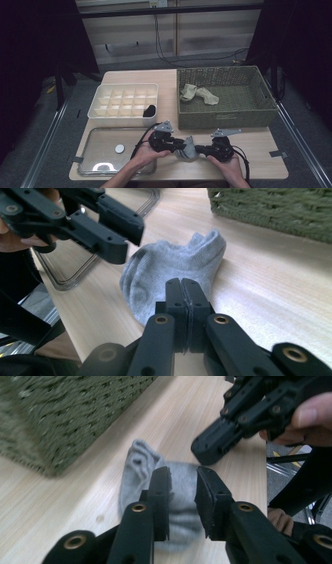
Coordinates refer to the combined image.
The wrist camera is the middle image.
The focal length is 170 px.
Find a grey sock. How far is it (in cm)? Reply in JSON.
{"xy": [172, 272], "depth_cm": 13.1}
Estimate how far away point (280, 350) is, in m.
0.054
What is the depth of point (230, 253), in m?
0.153
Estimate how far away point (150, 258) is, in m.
0.140
